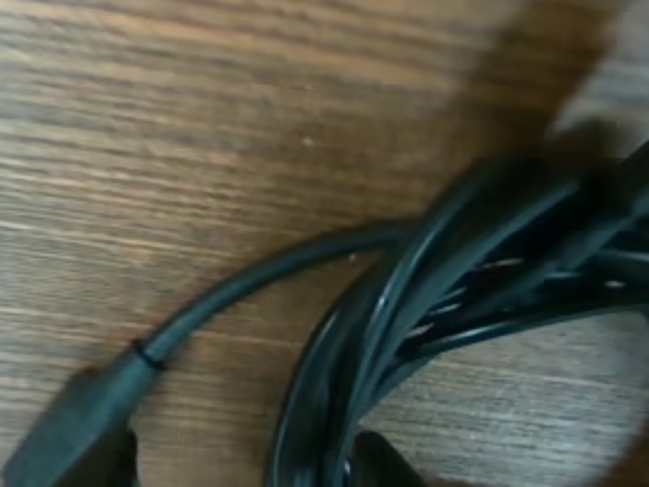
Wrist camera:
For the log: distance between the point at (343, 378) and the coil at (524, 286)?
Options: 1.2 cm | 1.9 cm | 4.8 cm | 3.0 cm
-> 3.0 cm
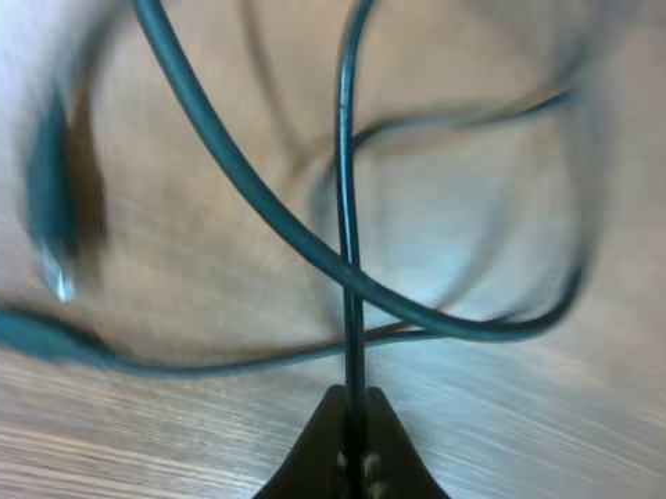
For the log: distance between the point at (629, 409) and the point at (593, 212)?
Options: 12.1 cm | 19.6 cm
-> 12.1 cm
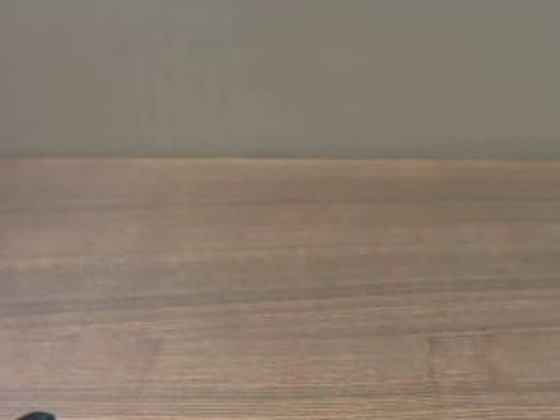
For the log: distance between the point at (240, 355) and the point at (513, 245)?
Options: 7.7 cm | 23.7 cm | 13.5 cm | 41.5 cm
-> 23.7 cm
